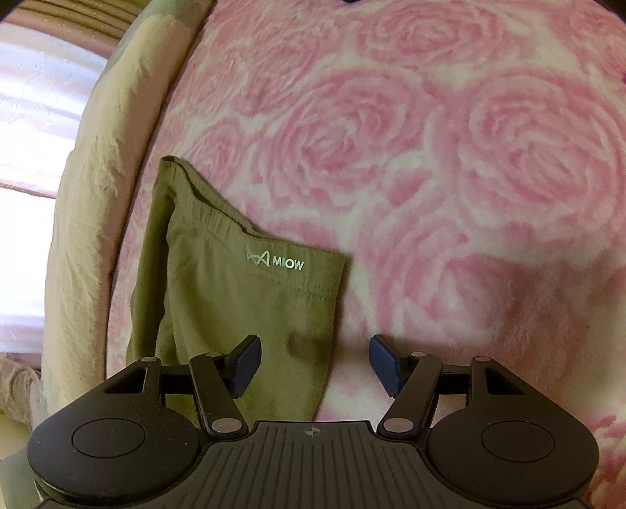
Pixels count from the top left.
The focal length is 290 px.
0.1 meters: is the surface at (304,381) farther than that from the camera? yes
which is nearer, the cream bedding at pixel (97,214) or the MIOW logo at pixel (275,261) That's the MIOW logo.
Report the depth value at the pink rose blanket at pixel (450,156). I'd estimate 13.9 centimeters.
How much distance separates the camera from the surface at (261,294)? 19.5 centimeters.
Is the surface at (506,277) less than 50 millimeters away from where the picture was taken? no
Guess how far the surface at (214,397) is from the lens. About 6.8 centimeters from the camera.
